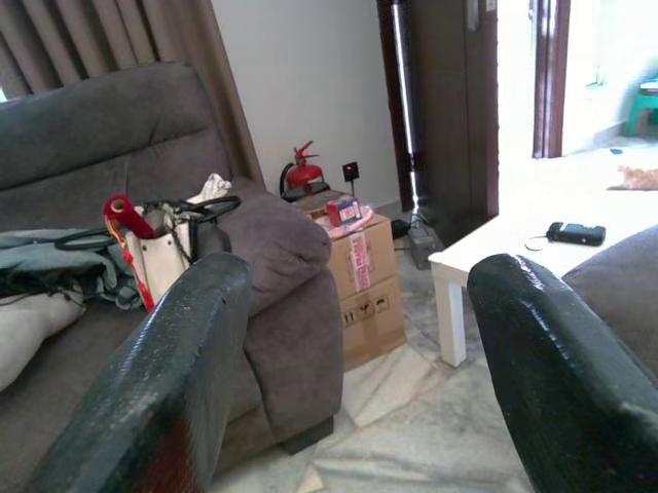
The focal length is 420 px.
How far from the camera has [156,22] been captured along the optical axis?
1305mm

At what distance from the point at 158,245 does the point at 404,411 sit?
73.4cm

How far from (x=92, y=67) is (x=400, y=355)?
131.5cm

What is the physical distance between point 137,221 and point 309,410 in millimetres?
569

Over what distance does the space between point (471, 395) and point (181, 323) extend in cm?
115.2

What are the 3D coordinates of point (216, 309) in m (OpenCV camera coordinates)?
(-0.020, 0.011, 0.074)

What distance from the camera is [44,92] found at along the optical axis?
112.1cm

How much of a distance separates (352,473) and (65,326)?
0.704 m

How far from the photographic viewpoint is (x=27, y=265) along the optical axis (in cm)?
84.2

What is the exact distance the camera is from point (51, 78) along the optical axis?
1303 mm

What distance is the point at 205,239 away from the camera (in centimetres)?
91.4

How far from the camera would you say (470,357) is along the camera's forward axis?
1197mm

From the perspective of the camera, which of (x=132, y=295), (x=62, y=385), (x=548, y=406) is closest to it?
(x=548, y=406)

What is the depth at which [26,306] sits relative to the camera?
2.586 ft

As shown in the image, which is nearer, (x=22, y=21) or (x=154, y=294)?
(x=154, y=294)

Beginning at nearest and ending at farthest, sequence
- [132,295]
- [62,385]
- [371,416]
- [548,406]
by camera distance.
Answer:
1. [548,406]
2. [62,385]
3. [132,295]
4. [371,416]

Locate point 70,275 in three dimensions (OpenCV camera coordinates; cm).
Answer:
(-56.0, 6.0, 89.1)

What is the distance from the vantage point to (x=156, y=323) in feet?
0.222

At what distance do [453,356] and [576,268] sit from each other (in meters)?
0.653

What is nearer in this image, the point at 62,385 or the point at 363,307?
the point at 62,385

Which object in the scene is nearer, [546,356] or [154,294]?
[546,356]

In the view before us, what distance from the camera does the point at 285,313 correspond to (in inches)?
33.76

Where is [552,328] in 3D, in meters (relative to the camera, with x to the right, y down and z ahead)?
(0.036, 0.013, 0.068)
